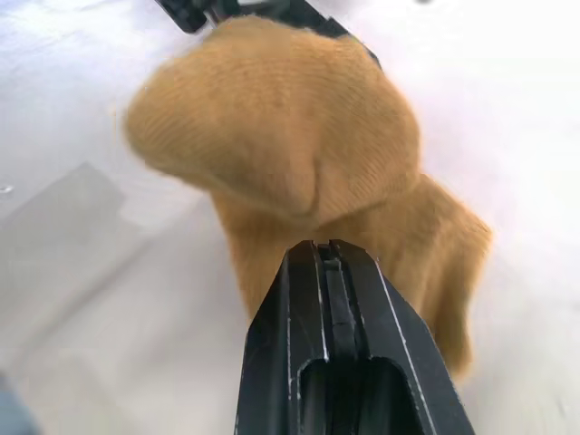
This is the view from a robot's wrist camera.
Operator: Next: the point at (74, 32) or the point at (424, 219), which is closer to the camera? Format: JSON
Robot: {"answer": "point at (424, 219)"}
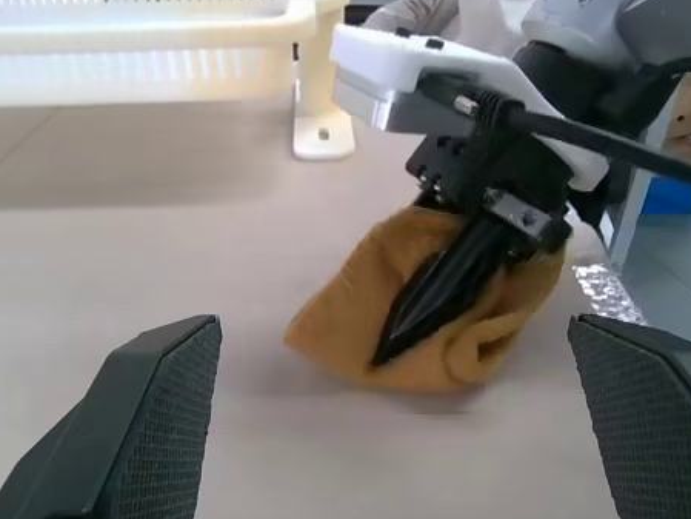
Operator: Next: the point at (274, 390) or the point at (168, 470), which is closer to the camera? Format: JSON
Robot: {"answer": "point at (168, 470)"}
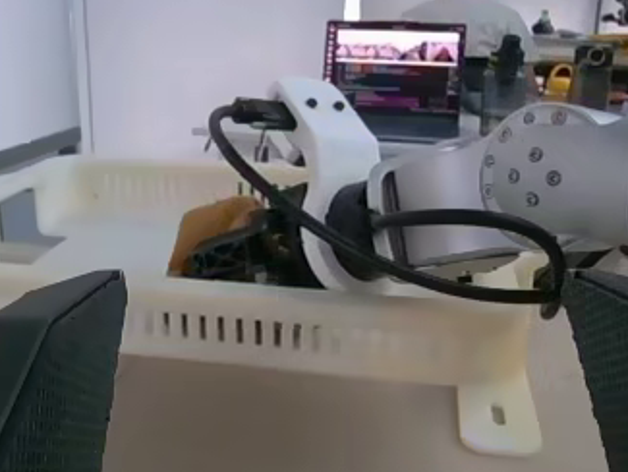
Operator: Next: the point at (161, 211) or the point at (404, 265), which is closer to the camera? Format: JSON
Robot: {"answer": "point at (404, 265)"}
